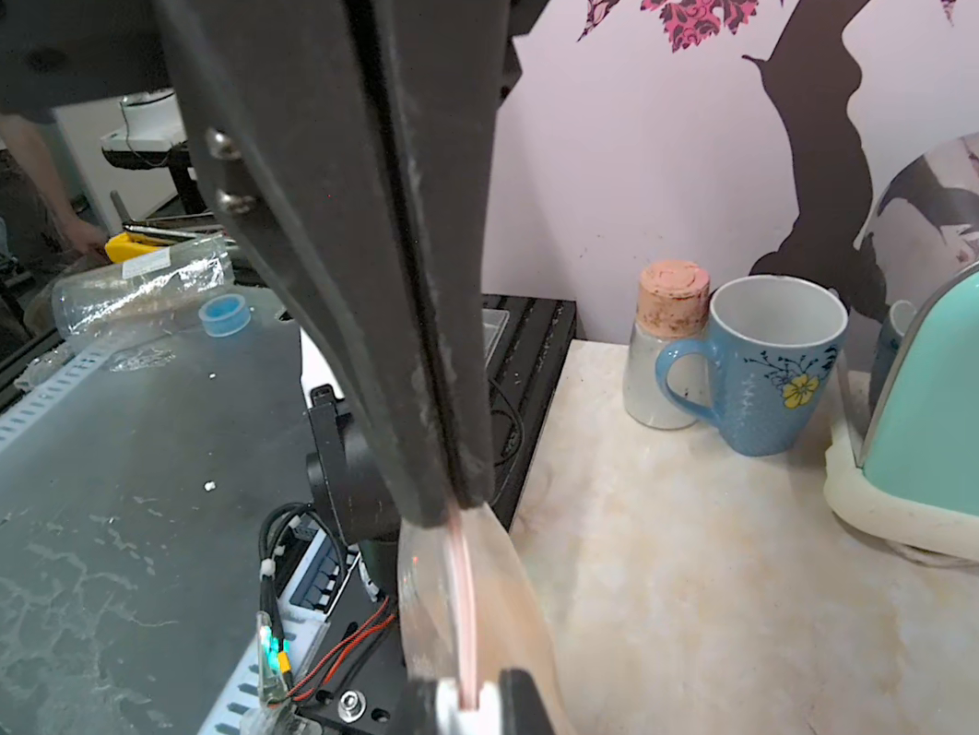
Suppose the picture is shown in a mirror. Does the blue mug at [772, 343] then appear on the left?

yes

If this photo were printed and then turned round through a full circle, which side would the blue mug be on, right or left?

right

